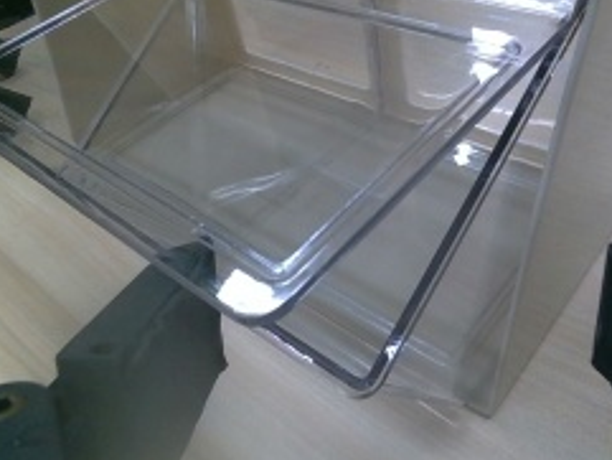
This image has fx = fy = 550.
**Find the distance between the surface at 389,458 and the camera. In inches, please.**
about 6.9 in

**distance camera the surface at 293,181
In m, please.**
about 0.280 m

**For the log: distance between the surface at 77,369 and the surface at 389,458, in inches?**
about 5.2 in

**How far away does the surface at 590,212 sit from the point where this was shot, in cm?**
about 17.2 cm

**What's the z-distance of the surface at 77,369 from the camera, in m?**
about 0.069 m

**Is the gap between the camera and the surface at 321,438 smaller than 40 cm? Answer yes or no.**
yes

